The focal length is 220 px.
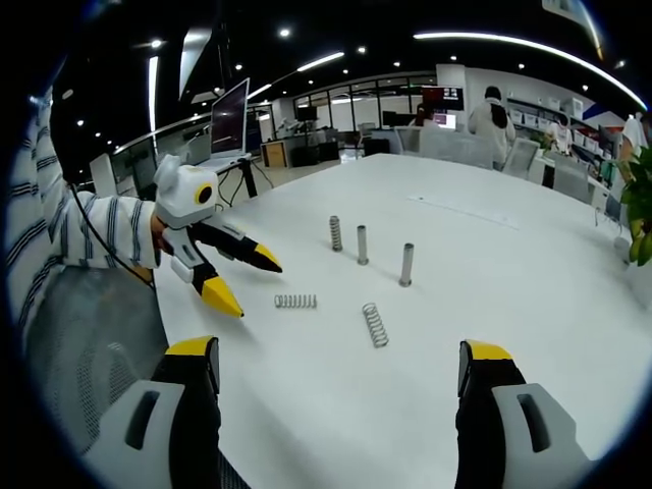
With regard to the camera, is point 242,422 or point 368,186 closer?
point 242,422

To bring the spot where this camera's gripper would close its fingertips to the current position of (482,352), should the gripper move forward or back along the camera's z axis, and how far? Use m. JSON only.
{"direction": "back", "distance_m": 0.049}

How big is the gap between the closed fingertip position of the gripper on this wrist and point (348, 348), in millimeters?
85

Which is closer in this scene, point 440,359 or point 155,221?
point 440,359

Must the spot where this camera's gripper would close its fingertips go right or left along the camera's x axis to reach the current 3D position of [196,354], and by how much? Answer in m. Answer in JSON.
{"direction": "left", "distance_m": 0.069}

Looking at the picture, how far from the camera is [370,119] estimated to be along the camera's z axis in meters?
5.046

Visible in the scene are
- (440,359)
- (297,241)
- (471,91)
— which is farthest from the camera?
(471,91)

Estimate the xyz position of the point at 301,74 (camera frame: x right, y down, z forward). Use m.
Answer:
(-0.943, -4.849, 4.511)

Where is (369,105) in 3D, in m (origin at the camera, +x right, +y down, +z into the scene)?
(0.938, -3.916, 4.898)

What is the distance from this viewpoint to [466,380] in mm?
71

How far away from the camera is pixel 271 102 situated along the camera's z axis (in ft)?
16.926

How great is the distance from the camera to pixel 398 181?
0.644m

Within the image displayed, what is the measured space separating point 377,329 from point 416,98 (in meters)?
6.123

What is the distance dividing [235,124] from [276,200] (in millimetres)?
277

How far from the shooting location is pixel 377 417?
0.447 feet

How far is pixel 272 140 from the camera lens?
4975 millimetres

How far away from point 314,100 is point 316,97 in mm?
114

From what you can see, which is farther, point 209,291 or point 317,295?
point 317,295

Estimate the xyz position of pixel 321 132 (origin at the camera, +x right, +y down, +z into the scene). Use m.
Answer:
(-0.346, -2.985, 4.979)

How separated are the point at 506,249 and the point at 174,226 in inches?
19.59

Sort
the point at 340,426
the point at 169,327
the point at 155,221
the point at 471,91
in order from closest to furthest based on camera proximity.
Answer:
1. the point at 340,426
2. the point at 155,221
3. the point at 169,327
4. the point at 471,91

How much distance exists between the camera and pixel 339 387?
16.5 centimetres

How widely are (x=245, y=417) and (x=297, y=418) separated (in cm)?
5.1

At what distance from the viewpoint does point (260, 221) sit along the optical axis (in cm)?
49.5

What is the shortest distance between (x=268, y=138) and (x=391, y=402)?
21.483 feet

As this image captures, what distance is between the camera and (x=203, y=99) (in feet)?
12.686

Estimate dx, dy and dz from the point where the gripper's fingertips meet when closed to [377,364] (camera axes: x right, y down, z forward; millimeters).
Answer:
(36, 48, 56)
